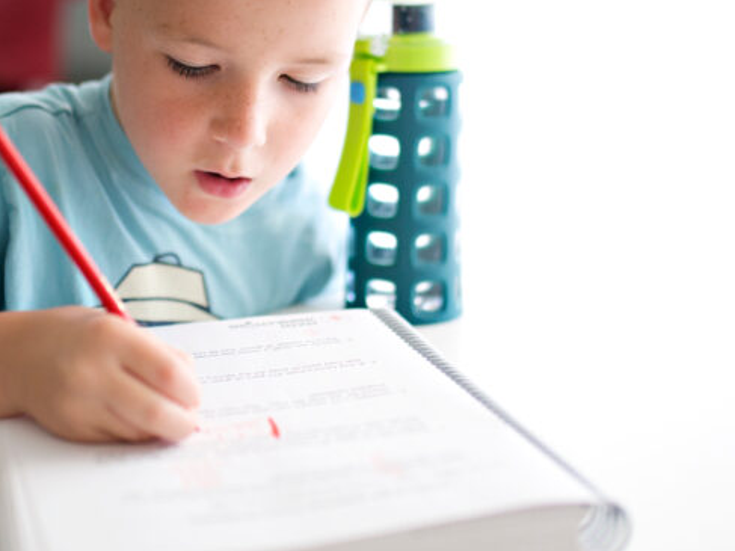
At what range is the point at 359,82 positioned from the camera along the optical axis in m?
0.87

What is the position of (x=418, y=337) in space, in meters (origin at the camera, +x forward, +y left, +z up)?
(0.73, -0.03, -0.04)

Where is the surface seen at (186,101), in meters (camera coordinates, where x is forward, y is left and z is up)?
(0.80, 0.12, 0.12)

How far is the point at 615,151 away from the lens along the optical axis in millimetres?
1594

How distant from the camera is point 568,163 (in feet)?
5.37

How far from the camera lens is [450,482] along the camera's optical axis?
0.55 metres

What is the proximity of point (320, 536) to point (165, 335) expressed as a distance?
0.78ft

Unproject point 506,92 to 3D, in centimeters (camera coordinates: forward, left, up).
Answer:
(165, -19, 25)

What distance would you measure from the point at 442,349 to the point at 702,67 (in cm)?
81

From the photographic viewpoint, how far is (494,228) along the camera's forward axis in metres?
1.70

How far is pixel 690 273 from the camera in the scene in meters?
1.58

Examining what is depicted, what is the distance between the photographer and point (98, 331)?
590 millimetres

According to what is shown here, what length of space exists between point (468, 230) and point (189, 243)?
32.2 inches

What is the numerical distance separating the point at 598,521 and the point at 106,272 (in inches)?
18.2

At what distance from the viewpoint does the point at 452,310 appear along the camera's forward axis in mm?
920

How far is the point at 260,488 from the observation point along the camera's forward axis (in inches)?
21.1

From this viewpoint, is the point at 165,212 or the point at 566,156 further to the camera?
the point at 566,156

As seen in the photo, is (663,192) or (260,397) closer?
(260,397)

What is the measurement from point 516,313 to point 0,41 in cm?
158

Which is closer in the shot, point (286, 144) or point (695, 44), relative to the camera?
point (286, 144)

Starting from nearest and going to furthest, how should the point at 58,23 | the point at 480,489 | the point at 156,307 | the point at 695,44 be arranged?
the point at 480,489
the point at 156,307
the point at 695,44
the point at 58,23

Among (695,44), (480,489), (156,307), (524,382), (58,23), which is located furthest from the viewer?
(58,23)

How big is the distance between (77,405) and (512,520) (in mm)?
206
